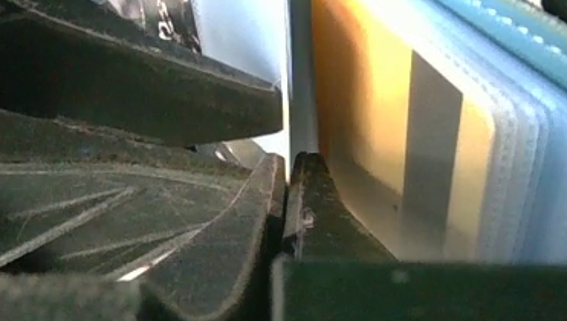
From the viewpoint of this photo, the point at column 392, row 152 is 120 mm away.
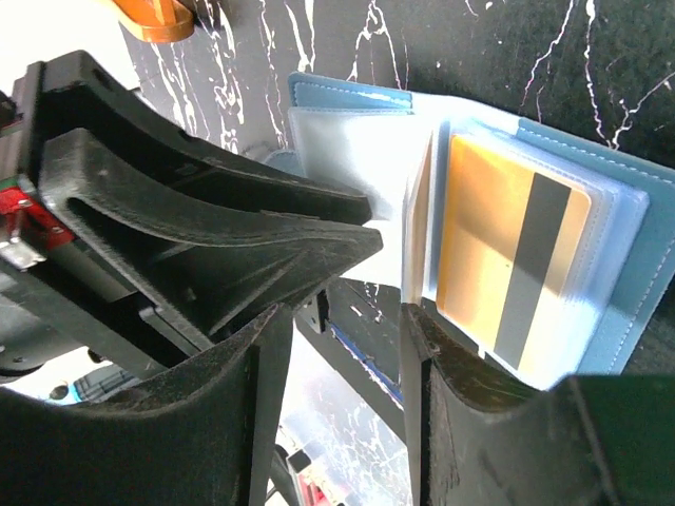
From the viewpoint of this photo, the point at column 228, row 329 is 179 mm away.
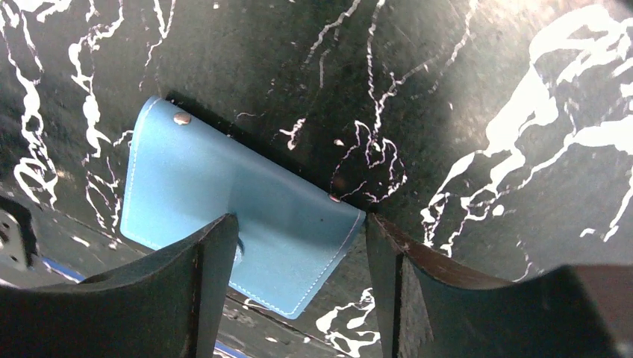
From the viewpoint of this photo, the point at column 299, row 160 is 143 mm away.
